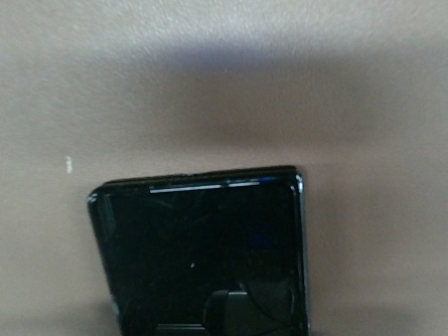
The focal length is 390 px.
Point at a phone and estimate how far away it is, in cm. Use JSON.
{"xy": [203, 251], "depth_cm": 13.0}
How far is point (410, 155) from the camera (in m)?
0.128
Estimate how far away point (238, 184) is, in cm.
12.2
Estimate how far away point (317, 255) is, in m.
0.142
